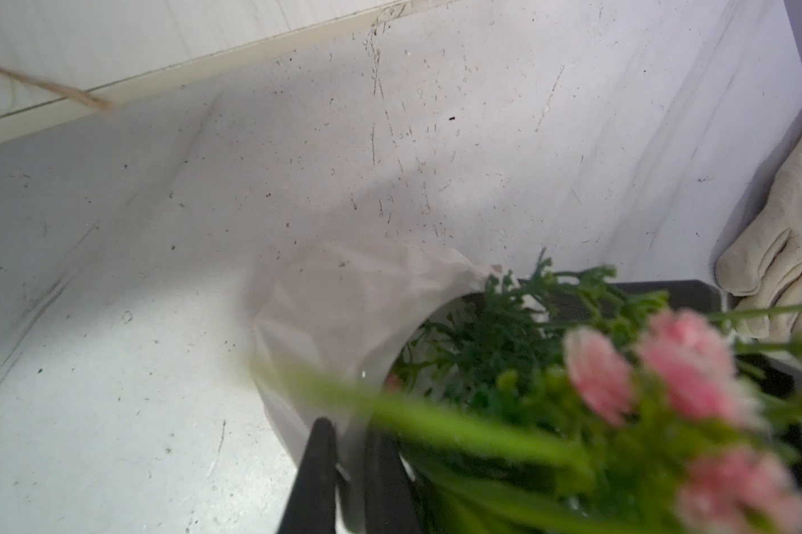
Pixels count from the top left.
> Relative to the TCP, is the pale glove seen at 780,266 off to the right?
Yes.
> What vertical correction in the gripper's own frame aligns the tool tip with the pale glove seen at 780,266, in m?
Down by 0.086 m.
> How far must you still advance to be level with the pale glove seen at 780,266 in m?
Approx. 0.209 m.
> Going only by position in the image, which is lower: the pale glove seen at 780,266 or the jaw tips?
The jaw tips.
